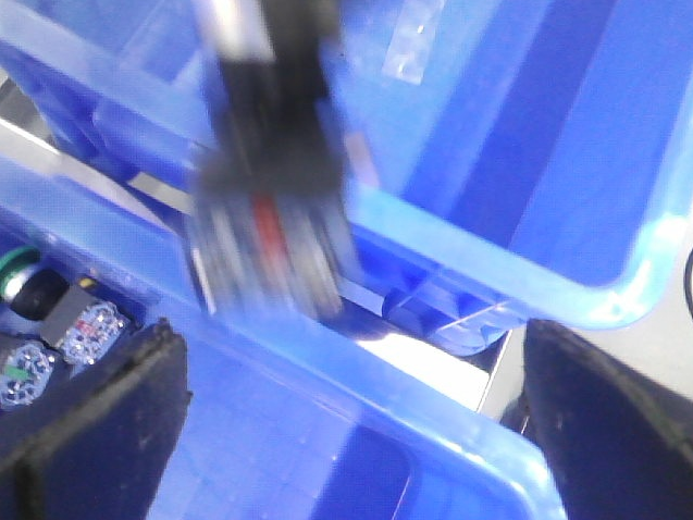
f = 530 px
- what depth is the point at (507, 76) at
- about 394 mm
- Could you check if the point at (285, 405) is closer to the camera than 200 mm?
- no
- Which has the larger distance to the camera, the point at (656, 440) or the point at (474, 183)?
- the point at (474, 183)
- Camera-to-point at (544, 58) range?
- about 400 mm
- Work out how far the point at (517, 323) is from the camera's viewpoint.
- about 243 mm
